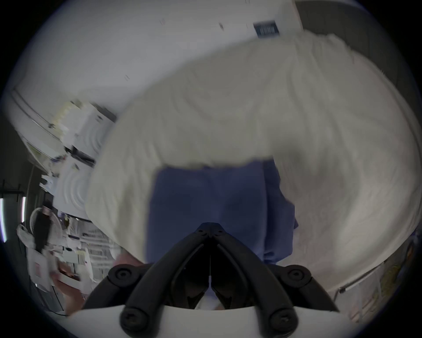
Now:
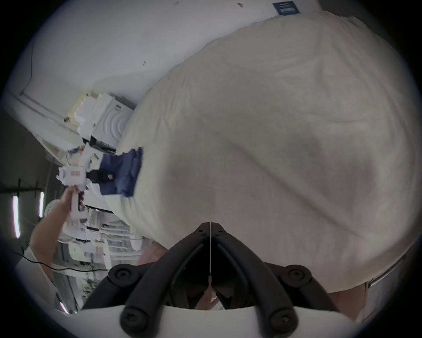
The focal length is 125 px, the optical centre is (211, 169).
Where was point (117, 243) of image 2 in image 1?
[97, 252]
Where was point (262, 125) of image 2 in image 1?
[186, 167]
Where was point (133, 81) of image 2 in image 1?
[115, 94]
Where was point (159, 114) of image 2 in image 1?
[129, 138]
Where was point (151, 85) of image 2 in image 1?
[131, 99]
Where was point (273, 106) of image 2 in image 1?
[197, 150]
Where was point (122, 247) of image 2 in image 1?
[102, 256]
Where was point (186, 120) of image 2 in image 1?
[144, 151]
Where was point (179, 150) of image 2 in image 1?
[137, 178]
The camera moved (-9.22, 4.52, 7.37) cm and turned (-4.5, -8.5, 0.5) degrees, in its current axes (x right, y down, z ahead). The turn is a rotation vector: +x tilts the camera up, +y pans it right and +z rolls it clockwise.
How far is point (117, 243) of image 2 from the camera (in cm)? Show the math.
In image 1: (97, 252)
Lens distortion: too large to triangulate
Depth by eye ≈ 127.5 cm
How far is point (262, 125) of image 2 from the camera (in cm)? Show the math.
In image 1: (186, 167)
Lens distortion: too large to triangulate
Depth by eye ≈ 17.5 cm
